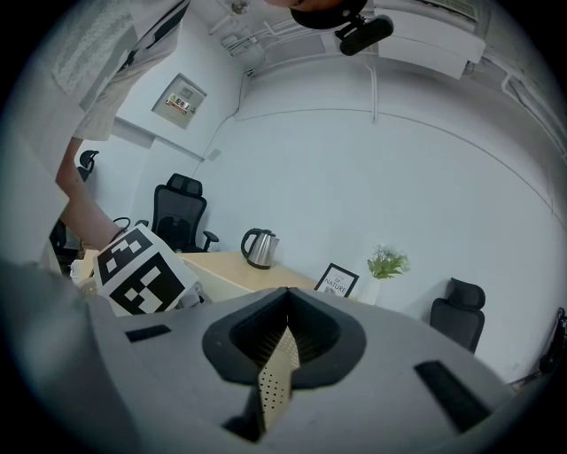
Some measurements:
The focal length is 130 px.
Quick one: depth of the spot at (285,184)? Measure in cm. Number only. 103.0
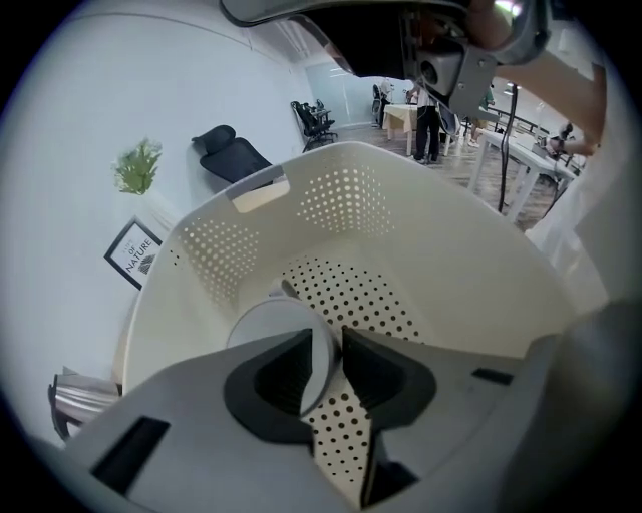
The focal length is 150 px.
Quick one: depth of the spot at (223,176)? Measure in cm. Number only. 70.9
